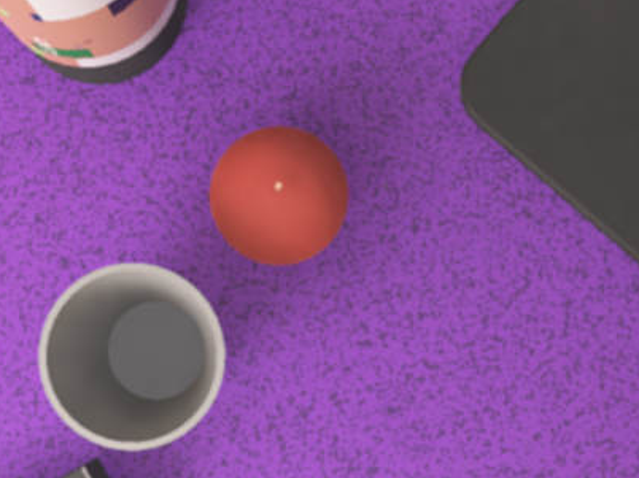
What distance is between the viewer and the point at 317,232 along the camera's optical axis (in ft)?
1.64

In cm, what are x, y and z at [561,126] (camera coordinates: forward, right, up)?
(54.8, 11.7, 5.5)

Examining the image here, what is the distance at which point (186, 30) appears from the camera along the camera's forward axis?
0.56m

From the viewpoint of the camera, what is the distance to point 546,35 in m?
0.55

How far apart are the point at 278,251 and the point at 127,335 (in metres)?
0.10

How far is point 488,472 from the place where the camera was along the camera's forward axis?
1.788 feet

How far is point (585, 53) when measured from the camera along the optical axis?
1.808 ft

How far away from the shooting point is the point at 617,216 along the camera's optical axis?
54.6 centimetres

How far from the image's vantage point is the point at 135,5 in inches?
18.08

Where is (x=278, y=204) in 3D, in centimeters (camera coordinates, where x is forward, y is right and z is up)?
(49.1, -1.8, 1.5)

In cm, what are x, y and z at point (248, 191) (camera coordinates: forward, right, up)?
(49.3, -3.2, 2.1)

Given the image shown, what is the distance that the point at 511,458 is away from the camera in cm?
54.6

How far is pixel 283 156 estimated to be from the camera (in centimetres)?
49.5
